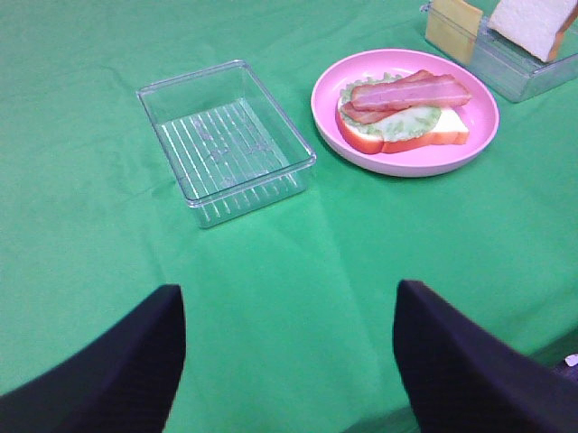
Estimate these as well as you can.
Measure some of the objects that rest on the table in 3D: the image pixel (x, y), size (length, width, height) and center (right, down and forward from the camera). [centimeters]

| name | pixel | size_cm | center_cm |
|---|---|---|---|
| clear plastic container | [231, 151] | [19.1, 13.0, 5.0] | [-7.0, -8.6, 48.4] |

